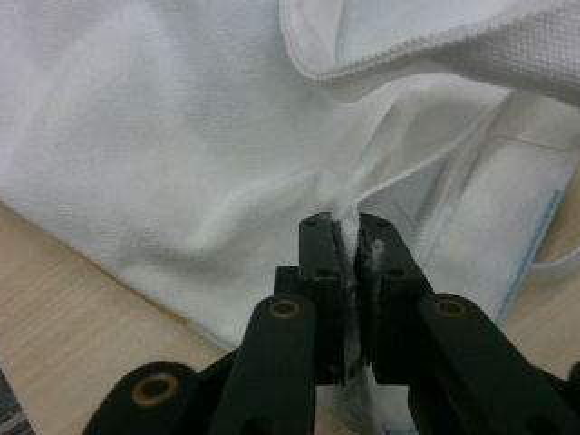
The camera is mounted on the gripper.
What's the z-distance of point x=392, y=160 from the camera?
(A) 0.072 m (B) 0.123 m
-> B
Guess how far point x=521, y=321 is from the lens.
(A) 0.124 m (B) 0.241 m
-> A
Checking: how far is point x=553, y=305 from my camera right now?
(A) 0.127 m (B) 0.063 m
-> A
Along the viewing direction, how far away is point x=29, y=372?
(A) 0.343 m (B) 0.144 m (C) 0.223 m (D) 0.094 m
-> B
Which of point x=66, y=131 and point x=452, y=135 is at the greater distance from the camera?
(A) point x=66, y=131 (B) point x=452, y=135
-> A
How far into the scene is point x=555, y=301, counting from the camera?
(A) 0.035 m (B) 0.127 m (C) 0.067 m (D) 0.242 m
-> B
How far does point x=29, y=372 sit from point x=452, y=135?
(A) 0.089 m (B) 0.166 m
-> B
